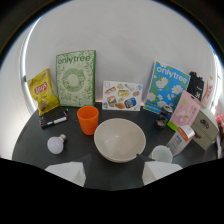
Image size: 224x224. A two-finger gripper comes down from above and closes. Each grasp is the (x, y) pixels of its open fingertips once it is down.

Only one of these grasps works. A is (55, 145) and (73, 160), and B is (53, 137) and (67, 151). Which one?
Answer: B

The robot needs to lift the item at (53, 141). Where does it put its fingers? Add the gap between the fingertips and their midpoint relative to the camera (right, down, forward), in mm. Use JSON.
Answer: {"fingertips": [[56, 155], [58, 134]], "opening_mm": 85, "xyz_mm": [-184, 107, 237]}

